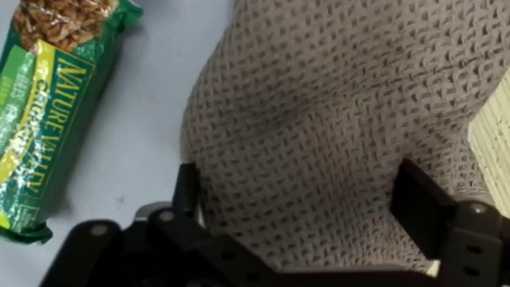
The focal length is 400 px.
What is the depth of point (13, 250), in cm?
20.8
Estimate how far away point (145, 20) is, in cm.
18.8
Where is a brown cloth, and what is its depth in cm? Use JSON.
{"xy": [359, 63], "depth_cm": 14.5}
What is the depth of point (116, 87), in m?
0.194
